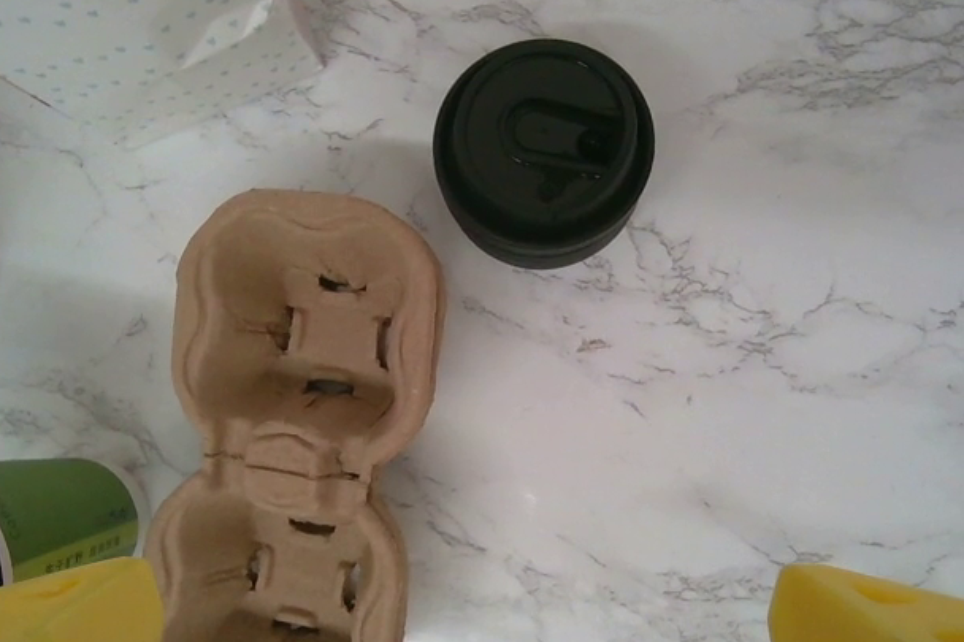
> To reach the black lid at 543,149 starting at the brown two-cup carrier at 303,474, which would be the wrong way to move in the image, right or left?
Left
> The brown two-cup carrier at 303,474 is not as close as the black lid at 543,149 to which side edge of the photo, right or left?
Right
> Reading the photo as a north-up map, which of the brown two-cup carrier at 303,474 or the black lid at 543,149 would you reach first when walking in from its northern edge?
The black lid
